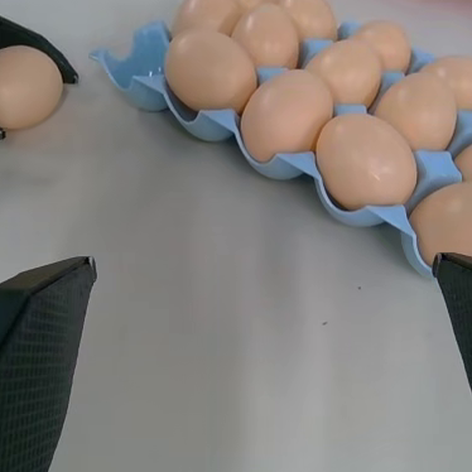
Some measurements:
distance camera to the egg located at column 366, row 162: 21.6 cm
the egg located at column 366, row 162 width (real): 4.2 cm
